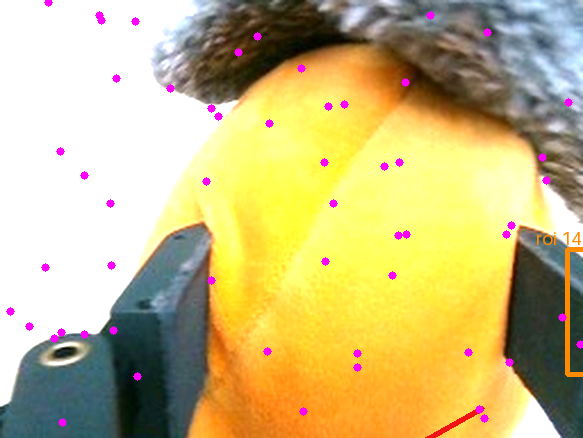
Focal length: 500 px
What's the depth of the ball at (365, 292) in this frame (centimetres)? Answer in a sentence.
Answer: It's roughly 8.0 centimeters from the lens.
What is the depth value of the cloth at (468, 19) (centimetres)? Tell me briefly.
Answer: About 8.7 centimeters.
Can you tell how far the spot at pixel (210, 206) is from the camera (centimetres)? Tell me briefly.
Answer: Estimated at 8.8 centimeters.
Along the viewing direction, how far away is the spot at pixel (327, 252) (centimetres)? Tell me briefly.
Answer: About 7.9 centimeters from the camera.
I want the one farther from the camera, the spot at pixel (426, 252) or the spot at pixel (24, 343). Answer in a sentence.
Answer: The spot at pixel (24, 343) is the farther one.
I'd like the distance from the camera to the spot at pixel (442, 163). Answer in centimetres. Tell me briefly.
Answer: Close to 8.6 centimeters.
